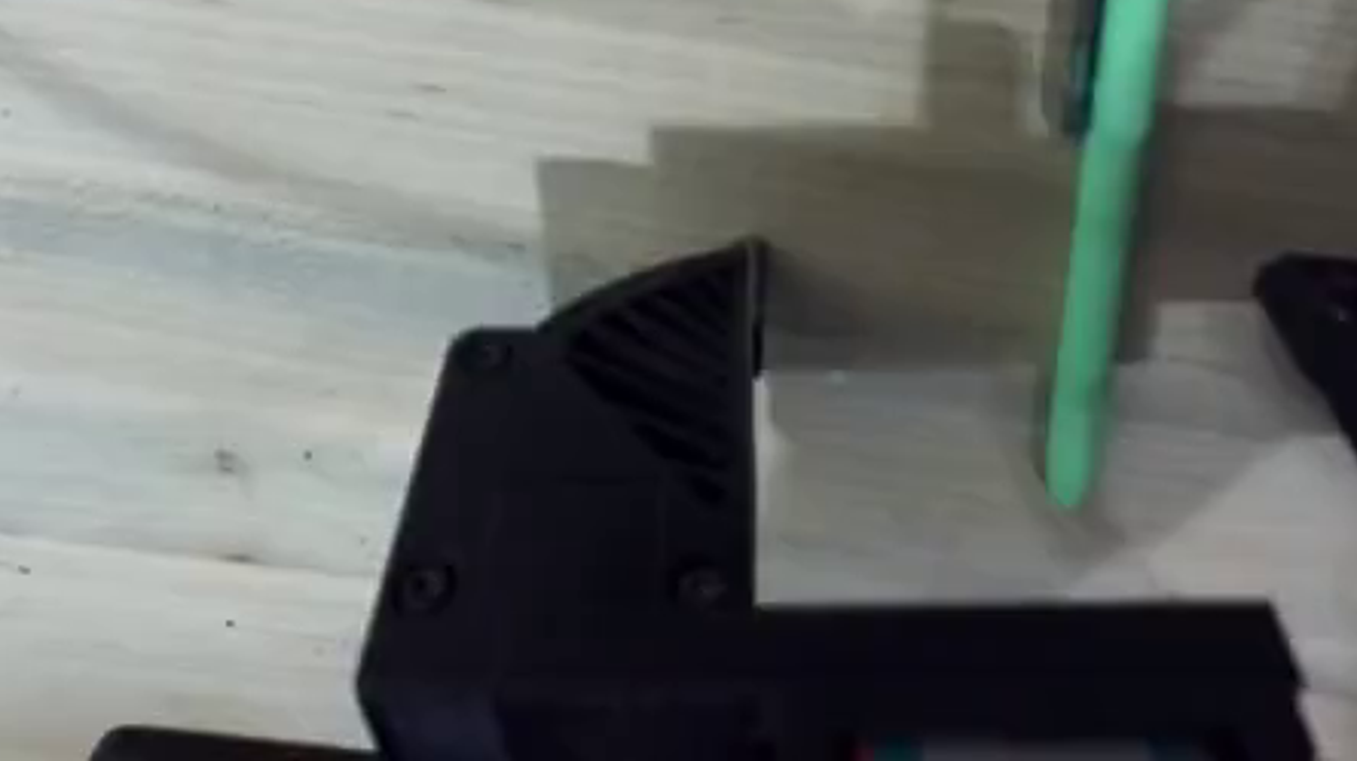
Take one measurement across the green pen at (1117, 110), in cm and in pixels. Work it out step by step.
Real size ≈ 1.4 cm
Endpoints: (1072, 104), (1154, 116)
Size in the image = √((1154 - 1072)² + (116 - 104)²) = 83 px
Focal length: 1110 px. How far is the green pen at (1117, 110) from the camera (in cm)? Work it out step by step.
Depth = focal length · real size / size in the image = 1110 · 1.4 / 83 = 18.7 cm
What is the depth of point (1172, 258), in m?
0.21
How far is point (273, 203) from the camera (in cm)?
20.7
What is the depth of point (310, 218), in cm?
20.8
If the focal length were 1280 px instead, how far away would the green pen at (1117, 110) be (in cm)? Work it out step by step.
Depth = focal length · real size / size in the image = 1280 · 1.4 / 83 = 21.6 cm
